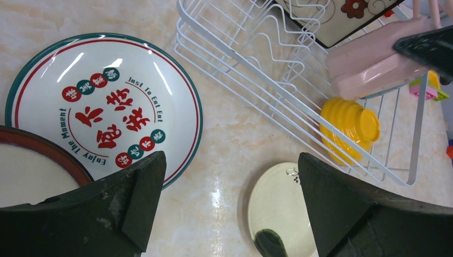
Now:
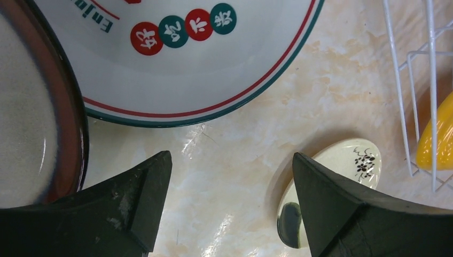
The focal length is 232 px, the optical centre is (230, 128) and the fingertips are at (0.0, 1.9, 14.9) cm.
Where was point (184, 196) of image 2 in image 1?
[177, 249]
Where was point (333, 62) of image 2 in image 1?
[234, 129]
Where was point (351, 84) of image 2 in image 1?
[255, 136]
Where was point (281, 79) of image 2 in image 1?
[207, 150]
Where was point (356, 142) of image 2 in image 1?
[282, 167]
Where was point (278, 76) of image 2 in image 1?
[197, 145]
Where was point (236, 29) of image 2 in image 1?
[166, 137]
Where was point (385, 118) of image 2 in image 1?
[297, 145]
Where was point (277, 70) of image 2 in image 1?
[195, 143]
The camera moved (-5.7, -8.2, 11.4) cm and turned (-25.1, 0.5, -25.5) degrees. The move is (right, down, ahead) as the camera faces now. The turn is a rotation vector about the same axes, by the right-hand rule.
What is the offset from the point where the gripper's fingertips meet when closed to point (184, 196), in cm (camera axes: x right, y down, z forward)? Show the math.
Same point in image 1: (177, 249)
Lens distortion: small
Corrected for the turn = (177, 249) rotated by (25.1, -0.5, 25.5) degrees = (158, 110)
Shift in y = 110 − 196 = -86 px
Pixels from centre = 110 − 128 = -18 px
Depth = (focal length × move down − pixels from centre × move ahead) / shift = (232 × (-8.2) − (-18) × 11.4) / (-86) = (-1902.4 − (-205.2)) / (-86) = -1697.2 / (-86) = 19.7 cm
Right of the camera = (x − centre x) × depth / focal length = (184 − 230) × 19.7 / 232 = -3.9 cm
Down from the camera = (y − centre y) × depth / focal length = (196 − 128) × 19.7 / 232 = 5.8 cm
Offset = (right, down, depth) − fingertips = (-3.9, 5.8, 19.7) − (0.0, 1.9, 14.9) = (-3.9, 3.9, 4.8) cm
Would closing now pinch that exact spot? no
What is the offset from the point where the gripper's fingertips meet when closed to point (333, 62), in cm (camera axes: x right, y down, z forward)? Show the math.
Same point in image 1: (234, 129)
Lens distortion: small
Corrected for the turn = (234, 129) rotated by (25.1, -0.5, 25.5) degrees = (255, 26)
Shift in x = 255 − 333 = -78 px
Pixels from centre = 255 − 230 = 25 px
Depth = (focal length × move right − pixels from centre × move ahead) / shift = (232 × (-5.7) − 25 × 11.4) / (-78) = (-1322.4 − 285) / (-78) = -1607.4 / (-78) = 20.6 cm
Right of the camera = (x − centre x) × depth / focal length = (333 − 230) × 20.6 / 232 = 9.1 cm
Down from the camera = (y − centre y) × depth / focal length = (62 − 128) × 20.6 / 232 = -5.9 cm
Offset = (right, down, depth) − fingertips = (9.1, -5.9, 20.6) − (0.0, 1.9, 14.9) = (9.1, -7.8, 5.7) cm
Would closing now pinch that exact spot? no
